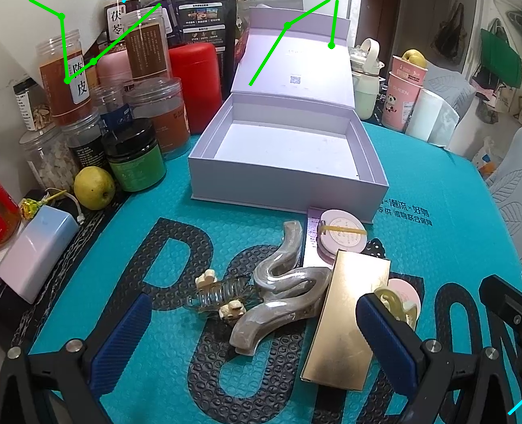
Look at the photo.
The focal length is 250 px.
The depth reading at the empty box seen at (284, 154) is 363 millimetres.
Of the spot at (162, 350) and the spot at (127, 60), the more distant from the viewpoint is the spot at (127, 60).
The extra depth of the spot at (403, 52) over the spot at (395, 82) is 1933 millimetres.
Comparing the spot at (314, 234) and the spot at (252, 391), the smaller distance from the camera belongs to the spot at (252, 391).
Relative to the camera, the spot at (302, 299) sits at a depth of 172 millimetres.
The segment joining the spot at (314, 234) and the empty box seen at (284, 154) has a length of 164 millimetres.
